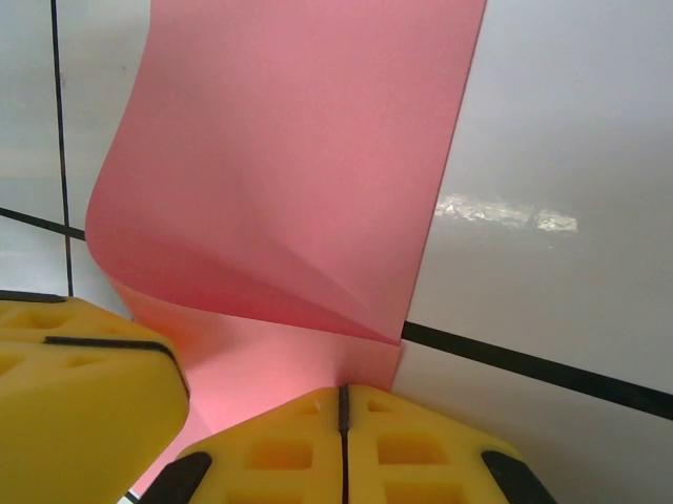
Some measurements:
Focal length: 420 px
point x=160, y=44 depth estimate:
11.7 cm
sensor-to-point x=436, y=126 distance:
7.6 cm
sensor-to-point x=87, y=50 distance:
13.8 cm
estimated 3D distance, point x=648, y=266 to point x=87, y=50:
16.7 cm
